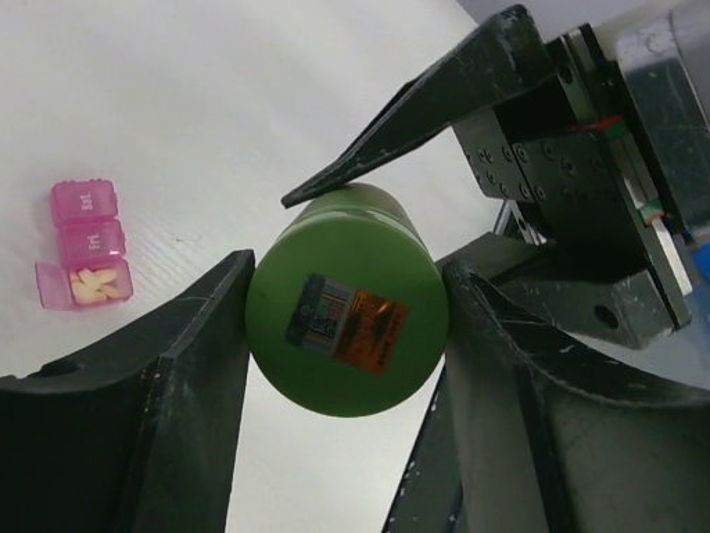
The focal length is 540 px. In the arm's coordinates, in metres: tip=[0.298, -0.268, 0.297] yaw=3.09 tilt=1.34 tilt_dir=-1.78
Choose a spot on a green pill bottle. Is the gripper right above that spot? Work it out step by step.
Green pill bottle: at (345, 303)
Where the gripper would land: (346, 270)
Gap right in the picture ~ -0.010 m
Gap up in the picture ~ -0.014 m
Picture right, in the arm's axes = (cos(yaw), sin(yaw)) = (cos(3.09), sin(3.09)) = (-0.999, 0.052)
Picture up, in the arm's axes = (-sin(yaw), cos(yaw)) = (-0.052, -0.999)
Move = gap right * picture right + gap up * picture up = -0.010 * (-0.999, 0.052) + (-0.014) * (-0.052, -0.999) = (0.011, 0.013) m
Target = tip + move = (0.298, -0.268) + (0.011, 0.013) = (0.309, -0.255) m
Length of the move = sqrt(0.011**2 + 0.013**2) = 0.017 m
Lined up (within 0.02 m)? 0.017 < 0.02, so yes
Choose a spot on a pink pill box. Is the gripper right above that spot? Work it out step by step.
Pink pill box: at (90, 276)
Where the gripper would land: (346, 270)
Gap right in the picture ~ -0.040 m
Gap up in the picture ~ 0.056 m
Picture right, in the arm's axes = (cos(yaw), sin(yaw)) = (cos(3.09), sin(3.09)) = (-0.999, 0.052)
Picture up, in the arm's axes = (-sin(yaw), cos(yaw)) = (-0.052, -0.999)
Move = gap right * picture right + gap up * picture up = -0.040 * (-0.999, 0.052) + 0.056 * (-0.052, -0.999) = (0.037, -0.058) m
Target = tip + move = (0.298, -0.268) + (0.037, -0.058) = (0.335, -0.326) m
Length of the move = sqrt(0.037**2 + (-0.058)**2) = 0.069 m
Lined up (within 0.02 m)? 0.069 >= 0.02, so no
